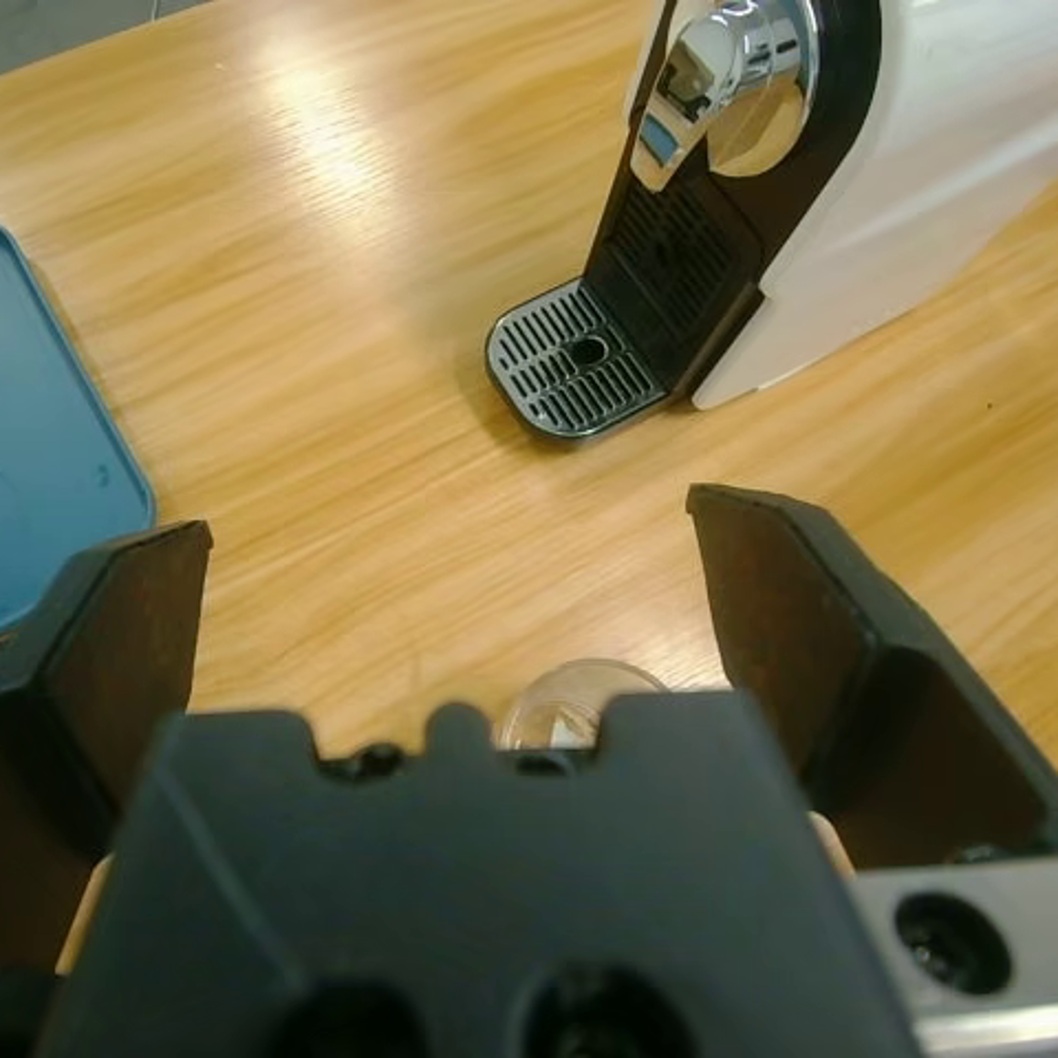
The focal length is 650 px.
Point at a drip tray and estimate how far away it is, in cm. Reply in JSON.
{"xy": [569, 373], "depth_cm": 34.5}
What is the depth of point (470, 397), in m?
0.365
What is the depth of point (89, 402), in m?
0.350
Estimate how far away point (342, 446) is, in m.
0.353
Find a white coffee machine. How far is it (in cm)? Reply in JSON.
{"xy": [829, 153], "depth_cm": 20.6}
